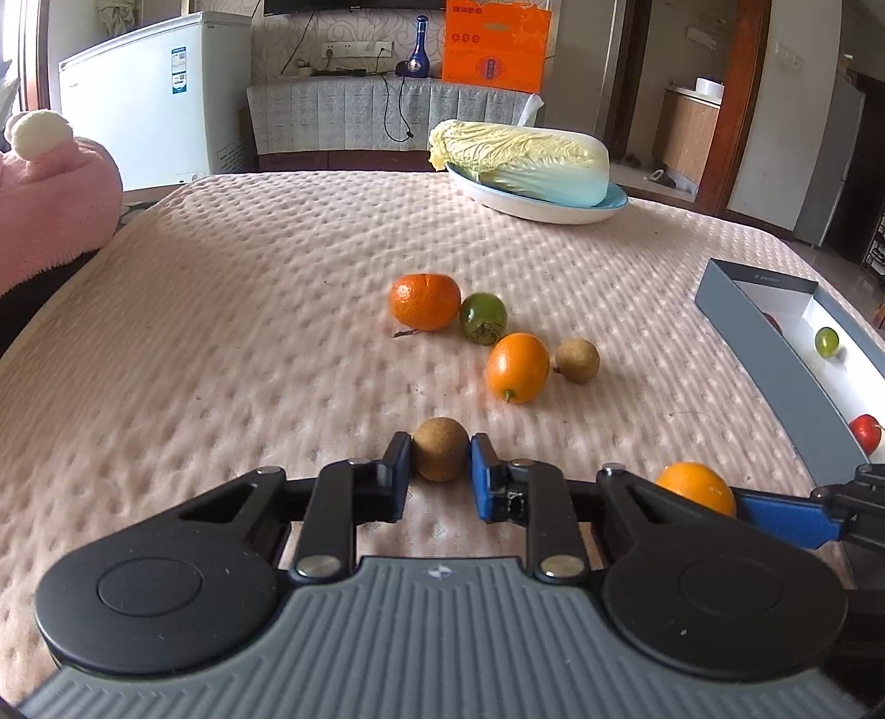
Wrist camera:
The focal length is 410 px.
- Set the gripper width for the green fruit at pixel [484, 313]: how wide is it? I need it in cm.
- 2.6 centimeters
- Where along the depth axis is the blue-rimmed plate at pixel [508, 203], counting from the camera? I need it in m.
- 0.359 meters
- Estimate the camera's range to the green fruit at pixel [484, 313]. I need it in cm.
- 22.2 centimeters
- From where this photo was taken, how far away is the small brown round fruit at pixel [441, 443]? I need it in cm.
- 14.8 centimeters
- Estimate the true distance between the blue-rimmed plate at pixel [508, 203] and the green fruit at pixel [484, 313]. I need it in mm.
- 182 millimeters
